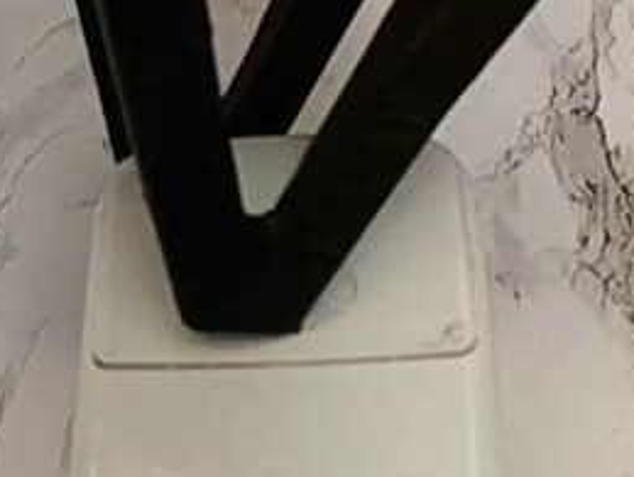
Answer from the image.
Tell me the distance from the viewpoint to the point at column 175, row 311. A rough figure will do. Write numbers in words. Ten centimetres.
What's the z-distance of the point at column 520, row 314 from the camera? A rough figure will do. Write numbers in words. Sixteen centimetres.
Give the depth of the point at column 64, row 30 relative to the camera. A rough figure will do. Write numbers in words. Twenty-three centimetres.
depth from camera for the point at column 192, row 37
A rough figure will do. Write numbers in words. Eight centimetres.
